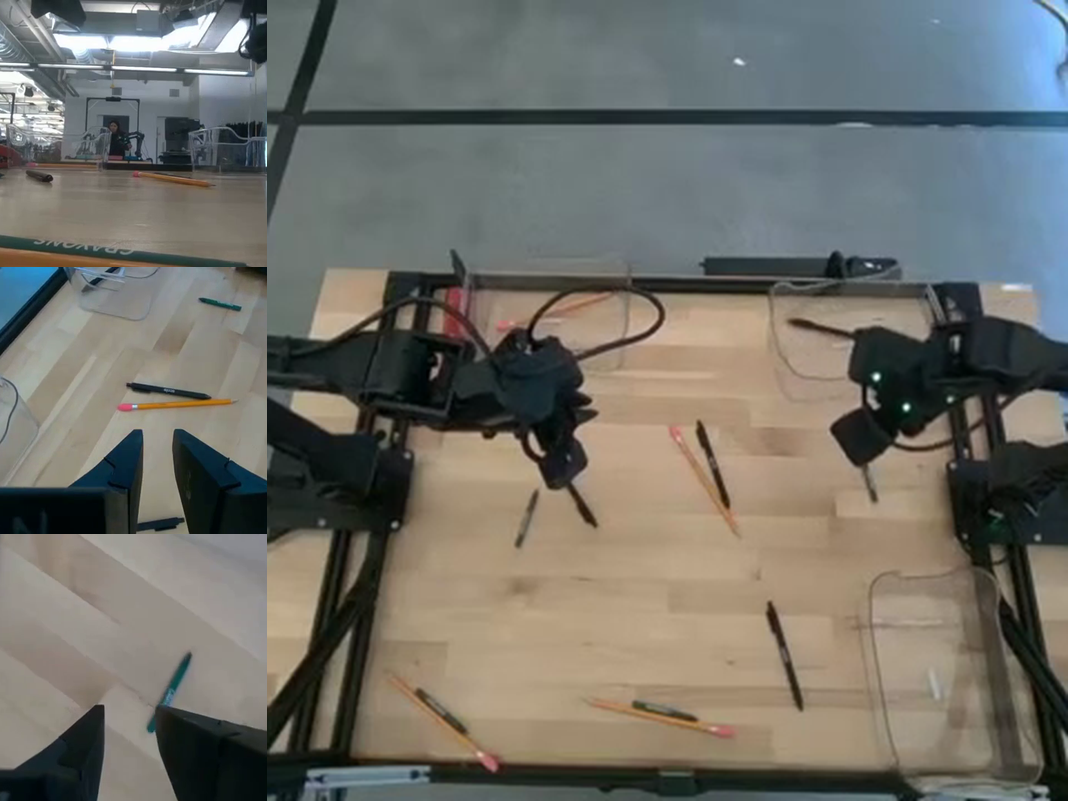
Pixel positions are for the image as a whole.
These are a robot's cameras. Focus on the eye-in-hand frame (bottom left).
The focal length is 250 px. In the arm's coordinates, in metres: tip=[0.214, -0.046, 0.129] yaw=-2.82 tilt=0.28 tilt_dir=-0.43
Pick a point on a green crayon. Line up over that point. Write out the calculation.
Green crayon: pixel (172, 689)
Spot straight below the gripper: (149, 667)
Error right in the picture ≈ 0.022 m
Error up in the picture ≈ -0.021 m
Picture right, in the arm's axes = (cos(yaw), sin(yaw)) = (cos(-2.82), sin(-2.82)) = (-0.949, -0.316)
Picture up, in the arm's axes = (-sin(yaw), cos(yaw)) = (0.316, -0.949)
Move = error right × picture right + error up × picture up = 0.022 × (-0.949, -0.316) + (-0.021) × (0.316, -0.949) = (-0.028, 0.013) m
Target = tip + move = (0.214, -0.046) + (-0.028, 0.013) = (0.186, -0.033) m
Distance to move = √((-0.028)² + 0.013²) = 0.031 m
Lined up before moving (within 0.02 m)? 0.031 ≥ 0.02, so no
